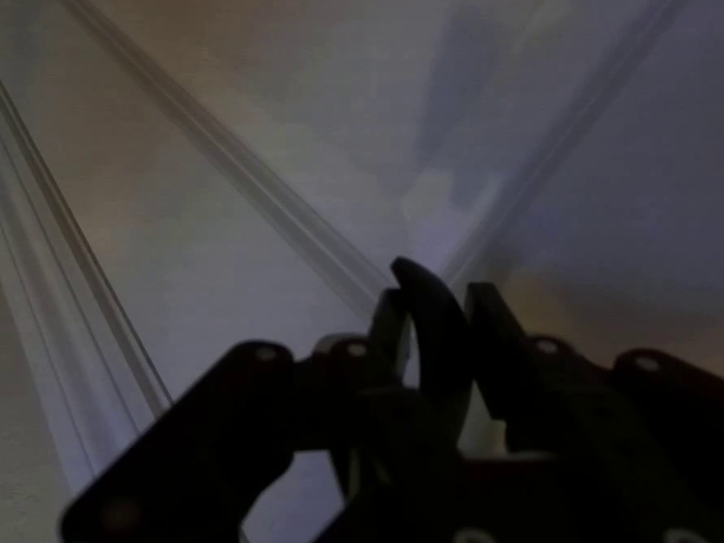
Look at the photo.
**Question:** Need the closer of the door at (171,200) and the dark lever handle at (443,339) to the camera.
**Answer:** dark lever handle

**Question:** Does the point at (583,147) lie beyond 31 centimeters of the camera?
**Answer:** no

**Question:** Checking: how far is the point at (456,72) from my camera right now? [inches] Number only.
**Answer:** 10.0

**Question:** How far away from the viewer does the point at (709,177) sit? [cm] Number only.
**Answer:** 18.6

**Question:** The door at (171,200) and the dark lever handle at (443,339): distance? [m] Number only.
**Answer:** 0.247

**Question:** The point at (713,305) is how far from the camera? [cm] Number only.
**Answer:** 17.6

